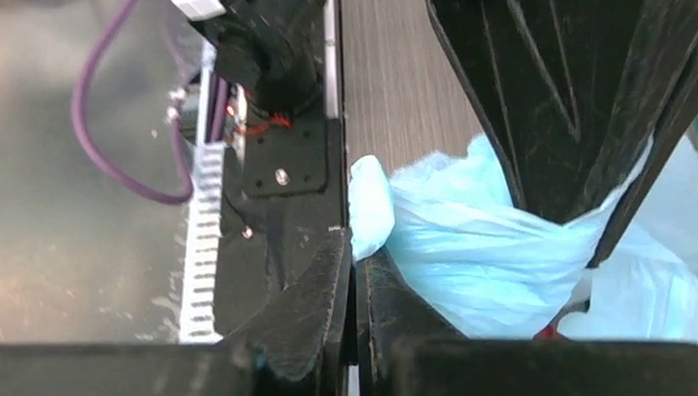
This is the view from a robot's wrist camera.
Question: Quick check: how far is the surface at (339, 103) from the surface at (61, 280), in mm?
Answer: 274

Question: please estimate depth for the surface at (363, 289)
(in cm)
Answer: 10.5

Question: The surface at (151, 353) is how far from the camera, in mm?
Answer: 35

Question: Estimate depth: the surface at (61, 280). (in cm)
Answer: 47.5

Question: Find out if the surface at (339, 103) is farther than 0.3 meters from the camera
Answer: yep

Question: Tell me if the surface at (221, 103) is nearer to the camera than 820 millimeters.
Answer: yep

